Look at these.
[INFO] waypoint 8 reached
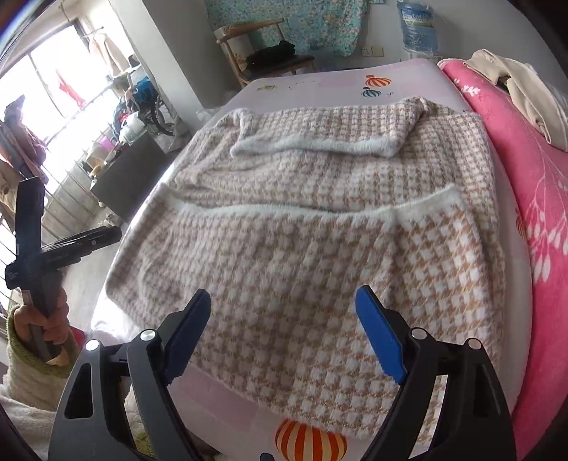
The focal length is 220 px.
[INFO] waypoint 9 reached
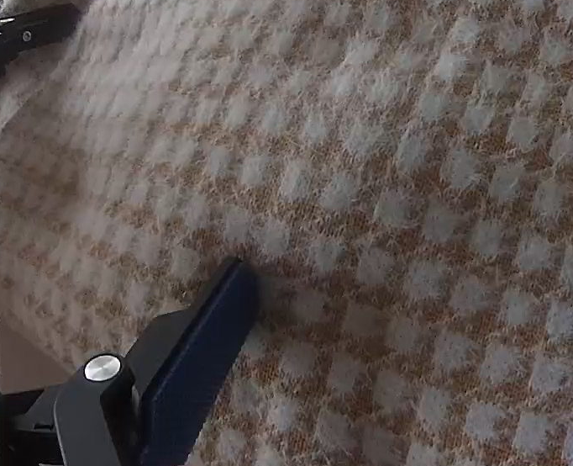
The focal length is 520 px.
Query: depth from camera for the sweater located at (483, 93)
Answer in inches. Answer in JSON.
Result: {"value_in": 4.5}
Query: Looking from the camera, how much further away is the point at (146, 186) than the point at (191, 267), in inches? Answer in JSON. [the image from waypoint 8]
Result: {"value_in": 41.1}
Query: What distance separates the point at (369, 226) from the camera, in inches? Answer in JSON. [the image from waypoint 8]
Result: {"value_in": 6.1}
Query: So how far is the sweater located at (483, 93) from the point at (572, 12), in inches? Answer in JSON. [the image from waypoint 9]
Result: {"value_in": 1.3}
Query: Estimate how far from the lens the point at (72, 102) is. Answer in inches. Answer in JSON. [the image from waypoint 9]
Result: {"value_in": 7.5}
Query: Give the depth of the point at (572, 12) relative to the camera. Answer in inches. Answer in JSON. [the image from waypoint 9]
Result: {"value_in": 4.2}
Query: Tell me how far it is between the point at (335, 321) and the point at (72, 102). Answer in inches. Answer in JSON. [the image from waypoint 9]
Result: {"value_in": 5.6}
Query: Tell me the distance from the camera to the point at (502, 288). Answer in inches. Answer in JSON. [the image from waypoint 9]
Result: {"value_in": 4.1}
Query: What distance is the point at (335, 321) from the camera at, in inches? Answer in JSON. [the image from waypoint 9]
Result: {"value_in": 4.5}
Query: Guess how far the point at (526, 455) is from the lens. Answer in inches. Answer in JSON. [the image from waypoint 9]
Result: {"value_in": 3.6}
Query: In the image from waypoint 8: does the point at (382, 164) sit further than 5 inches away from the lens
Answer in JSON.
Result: {"value": true}
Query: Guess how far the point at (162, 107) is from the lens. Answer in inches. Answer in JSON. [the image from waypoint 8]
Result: {"value_in": 59.7}
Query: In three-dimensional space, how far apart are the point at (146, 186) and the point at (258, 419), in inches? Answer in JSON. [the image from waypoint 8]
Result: {"value_in": 59.0}
